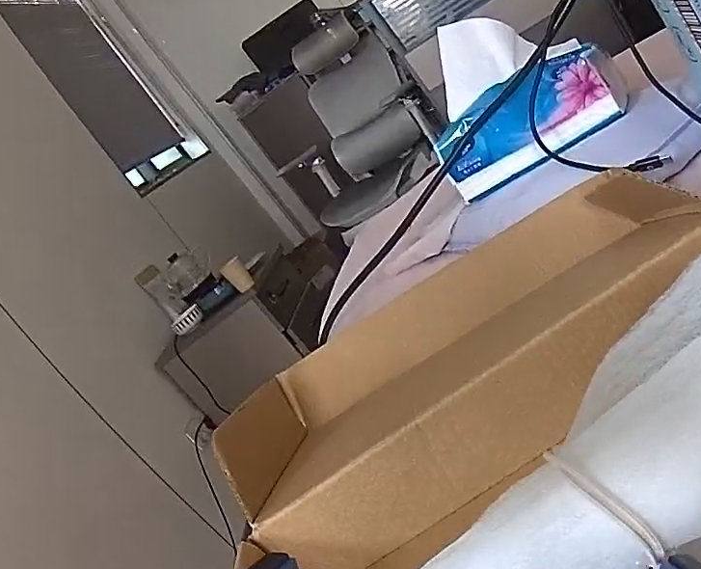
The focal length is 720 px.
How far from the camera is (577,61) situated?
0.523 meters

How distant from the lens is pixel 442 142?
23.59 inches

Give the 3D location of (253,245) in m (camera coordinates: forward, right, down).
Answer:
(3.710, -0.503, -0.207)

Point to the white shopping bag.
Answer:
[666,462]

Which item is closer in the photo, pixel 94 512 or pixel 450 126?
pixel 450 126

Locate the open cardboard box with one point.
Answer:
(435,385)

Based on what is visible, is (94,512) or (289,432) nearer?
(289,432)

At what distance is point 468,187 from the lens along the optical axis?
595 mm

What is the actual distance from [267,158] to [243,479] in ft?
11.955

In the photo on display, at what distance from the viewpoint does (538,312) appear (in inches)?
13.77

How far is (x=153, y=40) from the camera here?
3.982 meters

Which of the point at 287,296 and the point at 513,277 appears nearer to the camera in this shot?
the point at 513,277

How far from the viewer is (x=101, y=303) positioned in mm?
2247

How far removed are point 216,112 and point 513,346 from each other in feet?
13.010

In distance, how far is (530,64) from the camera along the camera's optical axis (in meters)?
0.534

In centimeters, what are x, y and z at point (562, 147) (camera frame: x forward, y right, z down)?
(53.3, 15.9, -10.9)

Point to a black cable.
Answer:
(538, 57)

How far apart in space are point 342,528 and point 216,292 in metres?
1.944

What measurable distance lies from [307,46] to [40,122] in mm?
1439

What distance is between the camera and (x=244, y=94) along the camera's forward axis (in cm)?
383.7
